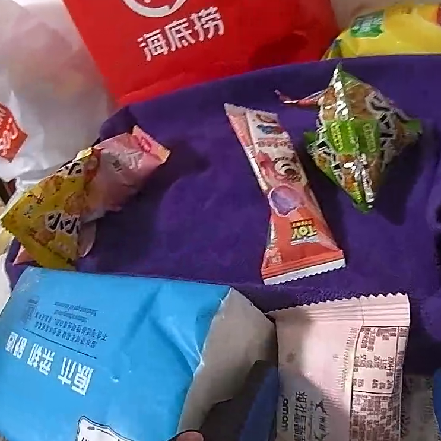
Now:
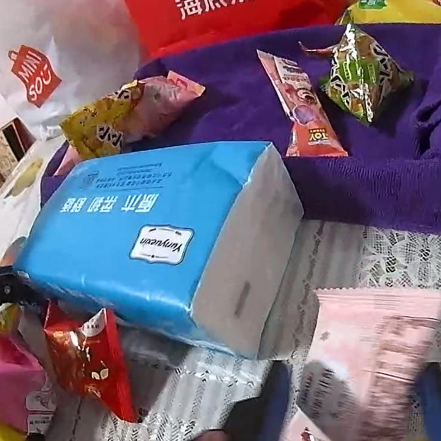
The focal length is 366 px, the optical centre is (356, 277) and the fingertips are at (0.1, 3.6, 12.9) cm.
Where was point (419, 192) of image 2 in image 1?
out of view
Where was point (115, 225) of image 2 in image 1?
[55, 399]
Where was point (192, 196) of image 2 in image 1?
[130, 381]
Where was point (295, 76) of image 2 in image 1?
[273, 140]
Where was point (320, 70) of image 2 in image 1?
[305, 122]
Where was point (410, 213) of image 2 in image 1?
[427, 357]
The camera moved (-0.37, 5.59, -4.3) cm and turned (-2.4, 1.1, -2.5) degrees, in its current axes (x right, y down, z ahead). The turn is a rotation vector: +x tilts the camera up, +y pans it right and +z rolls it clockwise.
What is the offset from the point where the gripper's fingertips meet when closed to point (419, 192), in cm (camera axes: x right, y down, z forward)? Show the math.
Same point in image 1: out of view, so can't triangulate
Depth by eye ≈ 15.9 cm
Right of the camera ≈ 2.9 cm
Down from the camera ≈ -3.8 cm
Offset = (right, down, depth) − fingertips = (2.9, -3.8, 15.9) − (0.1, 3.6, 12.9) = (2.8, -7.4, 3.0) cm
Is that point where the fingertips would close? no
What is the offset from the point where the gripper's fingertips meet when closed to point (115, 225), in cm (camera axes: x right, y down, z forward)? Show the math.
Same point in image 1: (55, 399)
Lens distortion: too large to triangulate
Depth by eye ≈ 13.0 cm
Right of the camera ≈ -10.2 cm
Down from the camera ≈ -2.2 cm
Offset = (right, down, depth) − fingertips = (-10.2, -2.2, 13.0) − (0.1, 3.6, 12.9) = (-10.3, -5.8, 0.1) cm
Is that point where the fingertips would close? no
